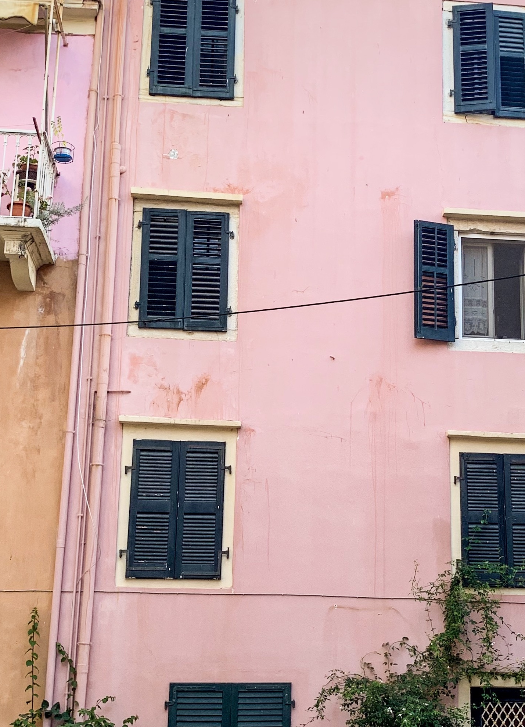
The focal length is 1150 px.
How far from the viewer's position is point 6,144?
12849 mm

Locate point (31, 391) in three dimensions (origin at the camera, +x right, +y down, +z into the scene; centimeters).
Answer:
(-242, 30, 1227)

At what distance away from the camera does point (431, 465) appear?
1241cm

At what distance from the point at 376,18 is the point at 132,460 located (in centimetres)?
596

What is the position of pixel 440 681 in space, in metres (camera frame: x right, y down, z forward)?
(1.81, 3.24, 11.51)

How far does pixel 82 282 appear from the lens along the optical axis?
41.3 feet

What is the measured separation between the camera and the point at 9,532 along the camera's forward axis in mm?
11836

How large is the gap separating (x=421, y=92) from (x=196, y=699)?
7.32 metres

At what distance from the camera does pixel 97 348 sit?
12423mm

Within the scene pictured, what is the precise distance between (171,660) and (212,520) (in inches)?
58.4

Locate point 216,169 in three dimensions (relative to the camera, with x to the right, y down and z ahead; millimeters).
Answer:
(-511, -2168, 13131)

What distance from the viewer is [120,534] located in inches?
469

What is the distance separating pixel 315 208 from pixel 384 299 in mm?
1291

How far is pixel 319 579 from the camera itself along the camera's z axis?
11.9 metres

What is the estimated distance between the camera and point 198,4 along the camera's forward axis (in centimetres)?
1357

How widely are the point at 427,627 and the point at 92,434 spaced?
13.3 ft

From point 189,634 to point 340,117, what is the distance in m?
6.06

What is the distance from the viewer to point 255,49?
44.4ft
